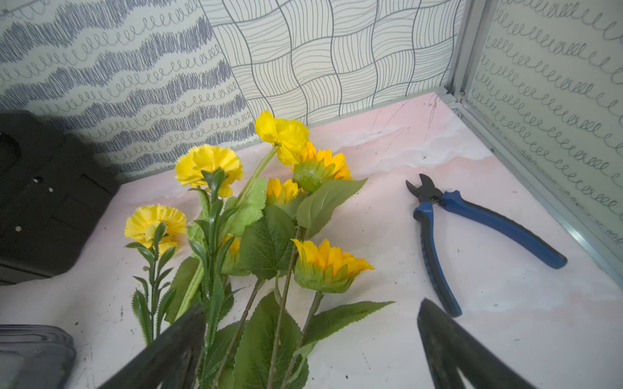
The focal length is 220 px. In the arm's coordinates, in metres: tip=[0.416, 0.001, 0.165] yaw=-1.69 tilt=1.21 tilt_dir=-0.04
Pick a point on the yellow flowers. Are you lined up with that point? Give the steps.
Yellow flowers: at (269, 208)
Where the gripper would land if lowered straight down: (344, 361)
Offset right in the picture ≈ -0.065 m
Offset up in the picture ≈ 0.124 m
Picture right, in the arm's axes = (cos(yaw), sin(yaw)) = (cos(-1.69), sin(-1.69)) = (-0.119, -0.993)
Picture up, in the arm's axes = (-sin(yaw), cos(yaw)) = (0.993, -0.119)
Move = offset right · picture right + offset up · picture up = -0.065 · (-0.119, -0.993) + 0.124 · (0.993, -0.119) = (0.131, 0.050) m
New position = tip + move = (0.416, 0.001) + (0.131, 0.050) = (0.547, 0.051) m
Distance to move = √(0.131² + 0.050²) = 0.140 m
Lined up (within 0.02 m)? 0.140 ≥ 0.02, so no
